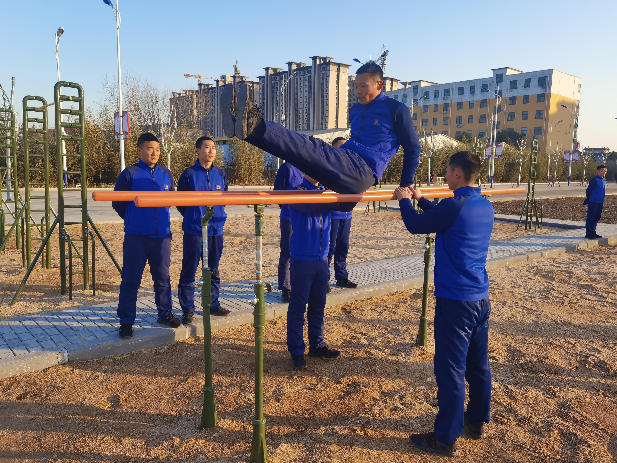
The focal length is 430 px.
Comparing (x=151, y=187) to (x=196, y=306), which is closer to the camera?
(x=151, y=187)

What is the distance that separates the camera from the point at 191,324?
4504 mm

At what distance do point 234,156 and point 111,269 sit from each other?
27163 mm

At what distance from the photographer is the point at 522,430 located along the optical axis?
9.59 ft

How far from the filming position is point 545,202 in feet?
74.9

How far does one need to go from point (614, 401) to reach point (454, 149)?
4424cm

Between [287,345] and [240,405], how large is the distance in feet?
3.22

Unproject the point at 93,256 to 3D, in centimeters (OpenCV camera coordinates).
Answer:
(-280, 32, 561)

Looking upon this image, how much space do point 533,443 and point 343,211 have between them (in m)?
2.82

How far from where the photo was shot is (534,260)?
8.84 metres

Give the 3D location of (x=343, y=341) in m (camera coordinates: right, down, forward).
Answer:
(0.37, 1.14, 4.49)

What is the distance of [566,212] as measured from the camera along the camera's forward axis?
18.1 m

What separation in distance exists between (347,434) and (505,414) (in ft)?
3.97

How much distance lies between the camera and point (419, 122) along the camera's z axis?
251ft

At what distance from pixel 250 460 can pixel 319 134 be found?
35.9m

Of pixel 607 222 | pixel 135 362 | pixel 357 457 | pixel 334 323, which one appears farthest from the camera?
pixel 607 222

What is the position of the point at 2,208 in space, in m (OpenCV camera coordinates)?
(-6.12, -0.46, 8.61)

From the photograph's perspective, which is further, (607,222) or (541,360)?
(607,222)

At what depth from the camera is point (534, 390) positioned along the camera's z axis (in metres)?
3.48

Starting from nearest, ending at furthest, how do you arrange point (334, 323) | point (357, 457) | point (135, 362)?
point (357, 457), point (135, 362), point (334, 323)

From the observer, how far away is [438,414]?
8.83 feet

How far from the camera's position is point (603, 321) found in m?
5.24

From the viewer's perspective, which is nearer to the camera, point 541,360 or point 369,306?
point 541,360
